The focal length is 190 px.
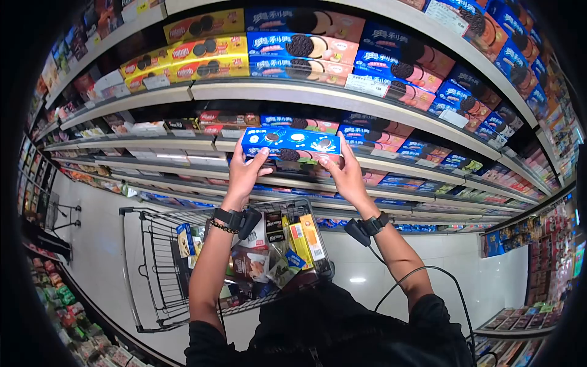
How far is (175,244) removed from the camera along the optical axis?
0.687 metres

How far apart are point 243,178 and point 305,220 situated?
46.3 centimetres

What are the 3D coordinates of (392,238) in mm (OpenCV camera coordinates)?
(178, 106, 346)

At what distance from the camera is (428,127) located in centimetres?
38.6

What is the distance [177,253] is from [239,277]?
309mm

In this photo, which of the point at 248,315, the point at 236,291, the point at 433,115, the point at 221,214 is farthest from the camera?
the point at 236,291

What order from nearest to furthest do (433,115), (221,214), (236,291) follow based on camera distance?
(221,214), (433,115), (236,291)

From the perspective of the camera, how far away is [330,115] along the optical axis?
0.463 meters

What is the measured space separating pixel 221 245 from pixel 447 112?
606 mm

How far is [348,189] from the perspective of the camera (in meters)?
0.366

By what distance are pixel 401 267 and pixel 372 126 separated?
13.98 inches

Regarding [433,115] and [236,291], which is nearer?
[433,115]

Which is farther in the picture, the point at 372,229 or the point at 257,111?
the point at 257,111

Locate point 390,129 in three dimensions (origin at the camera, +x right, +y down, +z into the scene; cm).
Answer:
(23.5, -15.7, 46.5)

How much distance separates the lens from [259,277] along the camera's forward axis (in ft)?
2.324

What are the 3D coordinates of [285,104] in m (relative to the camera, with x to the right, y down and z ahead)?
(-0.048, -0.203, 0.436)

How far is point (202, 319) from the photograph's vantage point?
0.234 m

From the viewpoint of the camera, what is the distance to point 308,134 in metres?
0.391

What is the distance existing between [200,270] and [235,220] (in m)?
0.123

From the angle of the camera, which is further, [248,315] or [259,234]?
[259,234]

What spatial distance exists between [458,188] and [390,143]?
614mm

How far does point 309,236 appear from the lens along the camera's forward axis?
0.750m

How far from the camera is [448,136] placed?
1.344 feet
